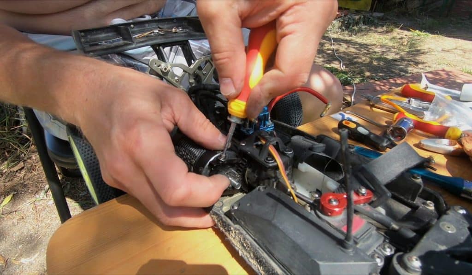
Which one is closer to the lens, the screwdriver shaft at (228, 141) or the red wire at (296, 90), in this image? screwdriver shaft
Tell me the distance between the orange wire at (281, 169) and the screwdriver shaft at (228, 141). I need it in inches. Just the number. 2.2
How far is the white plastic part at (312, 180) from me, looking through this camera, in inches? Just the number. 14.7
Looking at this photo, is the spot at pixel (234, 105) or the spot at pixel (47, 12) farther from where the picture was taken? spot at pixel (47, 12)
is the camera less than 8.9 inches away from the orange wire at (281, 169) no
